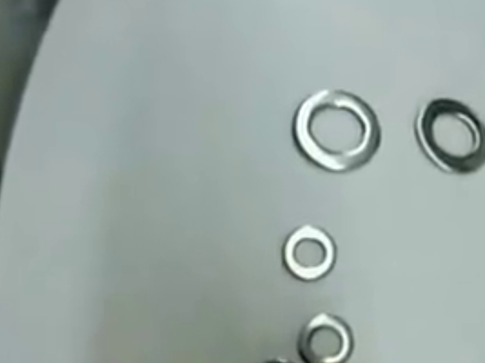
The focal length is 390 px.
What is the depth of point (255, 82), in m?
0.16
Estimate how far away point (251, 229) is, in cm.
13.8
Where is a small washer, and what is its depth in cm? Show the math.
Pixel: (322, 323)
Edge pixels: (298, 342), (353, 342)
Span in the image = 353 - 298 = 55 px
True span ≈ 1.9 cm
Depth = focal length × true span / span in the image = 390 × 1.9 / 55 = 13.5 cm
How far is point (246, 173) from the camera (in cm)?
14.4
